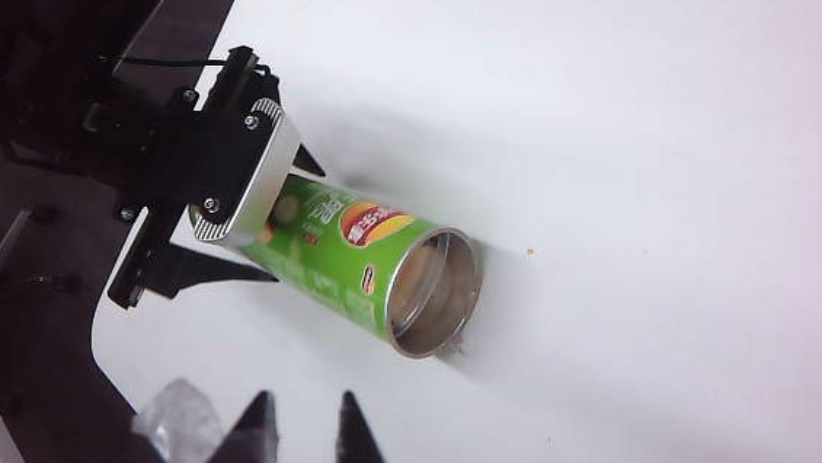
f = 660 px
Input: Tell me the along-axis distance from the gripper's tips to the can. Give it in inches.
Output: 7.2 inches
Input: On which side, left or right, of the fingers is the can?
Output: right
